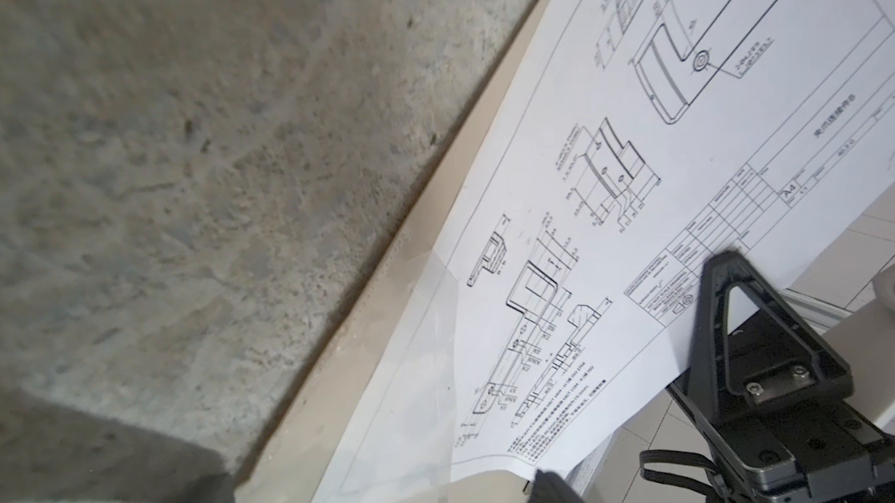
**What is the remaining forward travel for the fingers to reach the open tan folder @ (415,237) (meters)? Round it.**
0.04 m

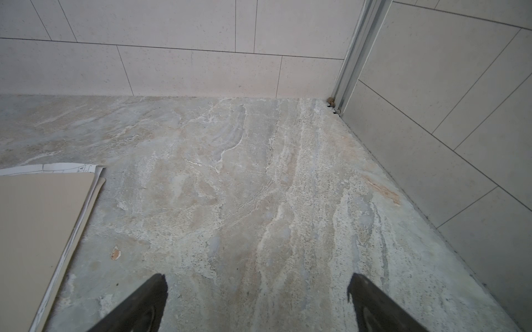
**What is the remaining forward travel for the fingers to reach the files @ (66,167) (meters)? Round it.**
0.15 m

